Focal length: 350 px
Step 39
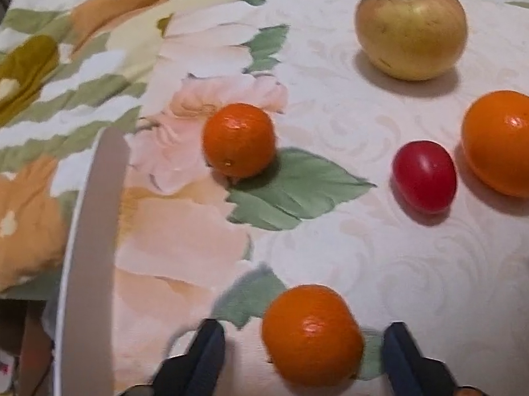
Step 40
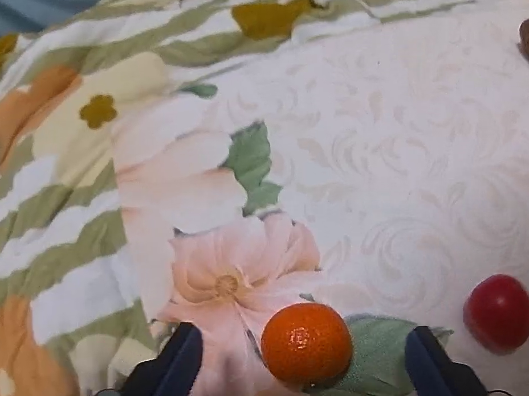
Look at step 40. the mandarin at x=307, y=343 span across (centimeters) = 3.6
